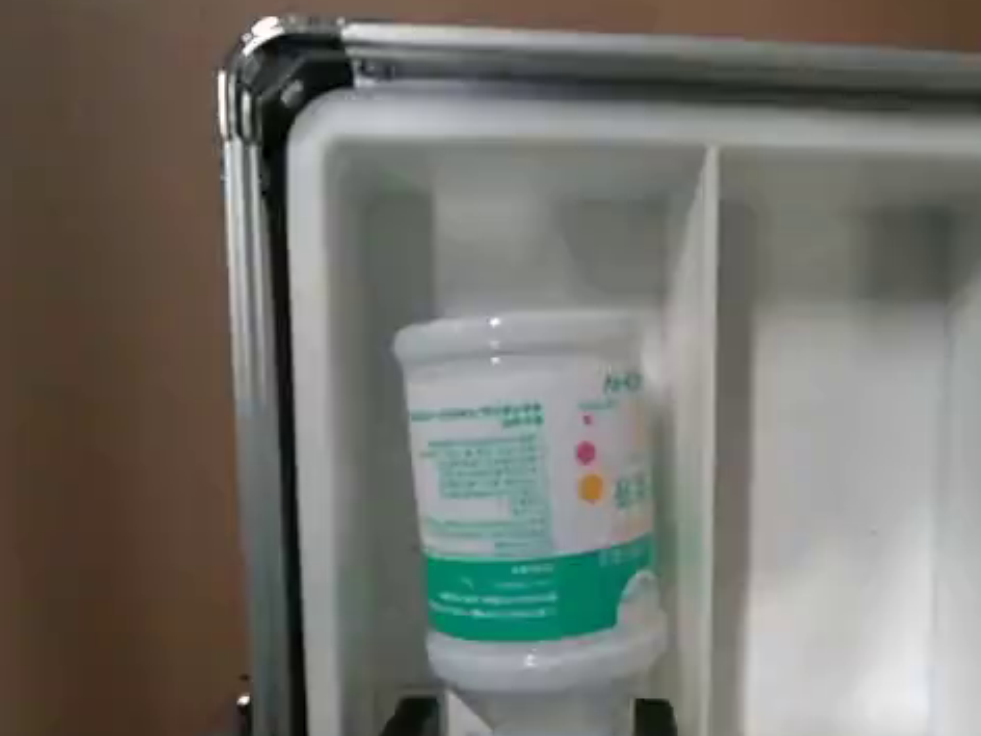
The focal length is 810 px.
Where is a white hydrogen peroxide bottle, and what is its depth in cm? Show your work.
Pixel: (528, 425)
Opposite edges: (428, 597), (654, 573)
Apparent span = √((654 − 428)² + (597 − 573)²) = 227 px
True span ≈ 3.9 cm
Distance = focal length × true span ÷ apparent span = 810 × 3.9 ÷ 227 = 13.9 cm
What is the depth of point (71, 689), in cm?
24.5
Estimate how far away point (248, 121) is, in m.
0.123
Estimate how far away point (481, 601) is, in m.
0.135
